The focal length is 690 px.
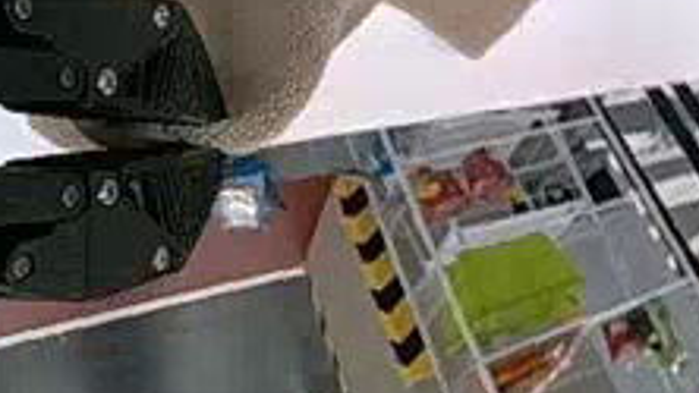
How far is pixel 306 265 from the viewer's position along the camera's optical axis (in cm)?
318.1

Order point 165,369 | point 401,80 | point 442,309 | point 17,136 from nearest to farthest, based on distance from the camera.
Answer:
point 17,136, point 401,80, point 442,309, point 165,369

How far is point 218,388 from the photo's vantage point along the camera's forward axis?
4813mm

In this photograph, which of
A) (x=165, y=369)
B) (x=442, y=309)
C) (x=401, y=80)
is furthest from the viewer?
(x=165, y=369)

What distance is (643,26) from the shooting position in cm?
70.1

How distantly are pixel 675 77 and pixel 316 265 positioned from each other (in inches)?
92.67

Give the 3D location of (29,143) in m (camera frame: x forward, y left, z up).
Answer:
(0.560, 0.240, 0.043)

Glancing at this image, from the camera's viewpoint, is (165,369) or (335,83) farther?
(165,369)

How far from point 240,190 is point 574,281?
1.09 meters

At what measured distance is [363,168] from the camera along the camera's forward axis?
195.5 centimetres

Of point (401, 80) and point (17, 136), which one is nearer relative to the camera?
point (17, 136)

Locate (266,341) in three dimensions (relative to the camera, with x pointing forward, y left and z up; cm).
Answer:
(425.9, 47.1, -84.5)

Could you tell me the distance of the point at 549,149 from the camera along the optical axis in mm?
2534

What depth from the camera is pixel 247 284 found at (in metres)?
3.29

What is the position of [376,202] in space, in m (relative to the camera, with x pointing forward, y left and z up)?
(2.037, -0.084, -0.016)

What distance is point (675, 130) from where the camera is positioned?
7.618 feet

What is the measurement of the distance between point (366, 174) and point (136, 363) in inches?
92.08

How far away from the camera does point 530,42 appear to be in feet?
2.15

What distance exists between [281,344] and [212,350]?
0.51 m

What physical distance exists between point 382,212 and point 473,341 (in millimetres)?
537

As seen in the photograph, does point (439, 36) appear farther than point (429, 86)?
No

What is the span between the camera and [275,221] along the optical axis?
111.36 inches

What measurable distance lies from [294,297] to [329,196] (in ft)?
3.56
